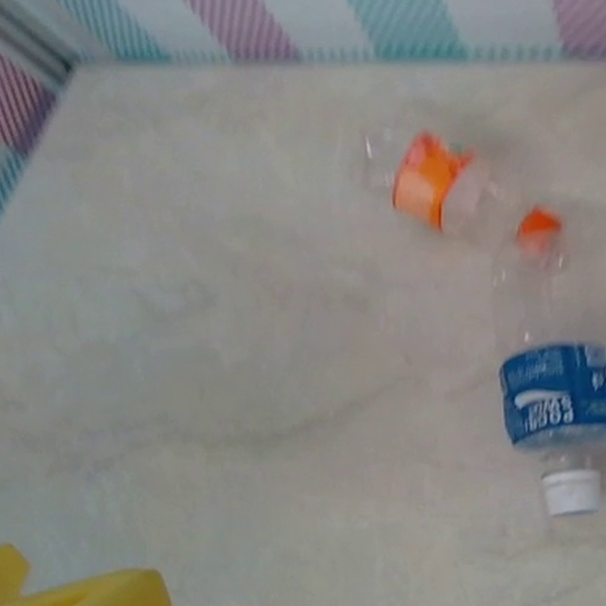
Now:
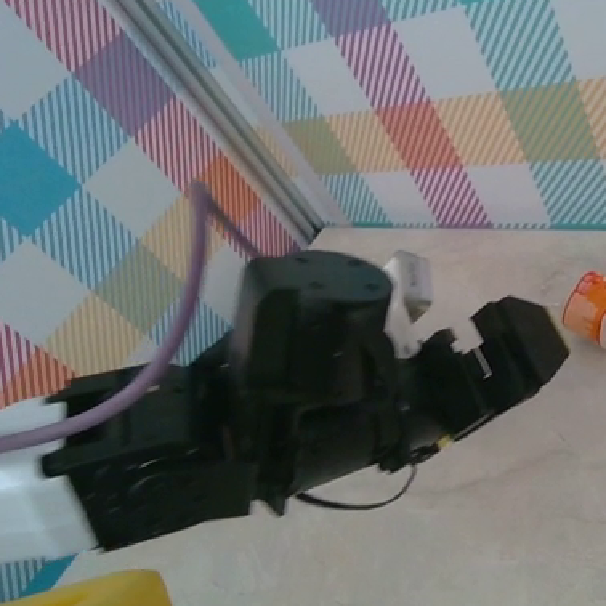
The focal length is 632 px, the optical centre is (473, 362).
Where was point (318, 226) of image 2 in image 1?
[68, 61]
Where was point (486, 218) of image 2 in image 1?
[290, 44]
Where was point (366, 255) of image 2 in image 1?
[138, 105]
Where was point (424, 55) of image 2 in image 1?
out of view
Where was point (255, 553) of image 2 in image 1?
[57, 532]
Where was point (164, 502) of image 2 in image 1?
moved
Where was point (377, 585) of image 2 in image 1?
[208, 563]
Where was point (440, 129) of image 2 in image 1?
out of view
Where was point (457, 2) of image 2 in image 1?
out of view
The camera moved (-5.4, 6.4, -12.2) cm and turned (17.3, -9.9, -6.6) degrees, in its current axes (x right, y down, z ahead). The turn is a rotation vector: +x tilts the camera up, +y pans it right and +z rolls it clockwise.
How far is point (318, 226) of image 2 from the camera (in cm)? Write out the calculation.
Match in image 1: (68, 61)
Lens distortion: small
With the camera's turn undone = (68, 61) rotated by (-17.3, 9.9, 6.6) degrees = (257, 255)
Parallax in x = 257 - 318 = -61 px
Pixels from centre = 257 - 473 = -216 px
Depth = (focal length * move right - pixels from centre * move ahead) / parallax = (632 * (-5.4) - (-216) * (-12.2)) / (-61) = (-3412.8 - 2635.2) / (-61) = -6048 / (-61) = 99.1 cm
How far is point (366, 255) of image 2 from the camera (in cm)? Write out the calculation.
Match in image 1: (138, 105)
Lens distortion: small
With the camera's turn undone = (138, 105) rotated by (-17.3, 9.9, 6.6) degrees = (303, 293)
Parallax in x = 303 - 366 = -63 px
Pixels from centre = 303 - 473 = -170 px
Depth = (focal length * move right - pixels from centre * move ahead) / parallax = (632 * (-5.4) - (-170) * (-12.2)) / (-63) = (-3412.8 - 2074) / (-63) = -5486.8 / (-63) = 87.1 cm
